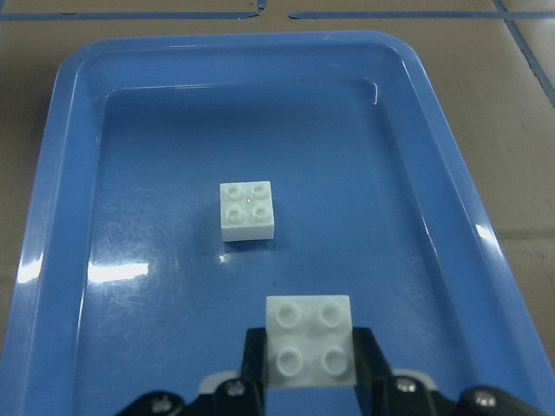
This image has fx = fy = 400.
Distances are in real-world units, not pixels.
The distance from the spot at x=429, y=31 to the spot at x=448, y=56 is 35mm.
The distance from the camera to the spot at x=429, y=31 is 371mm.
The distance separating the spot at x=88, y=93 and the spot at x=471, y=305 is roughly 290mm.
